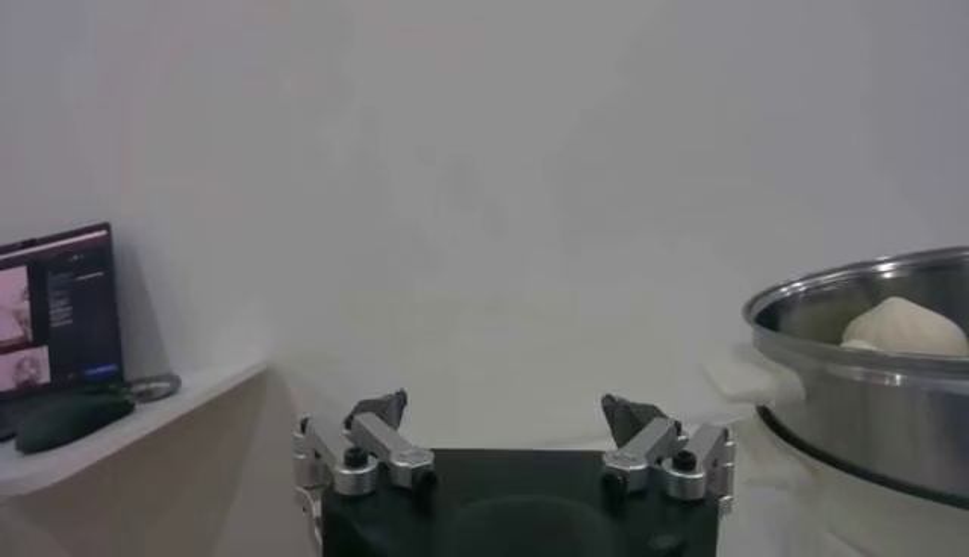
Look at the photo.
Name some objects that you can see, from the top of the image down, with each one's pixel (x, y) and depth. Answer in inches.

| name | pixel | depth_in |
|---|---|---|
| laptop | [59, 318] | 29.4 |
| white steamed bun | [895, 324] | 14.9 |
| gray round object | [149, 389] | 24.0 |
| black computer mouse | [67, 420] | 19.8 |
| metal steamer pot | [897, 421] | 9.7 |

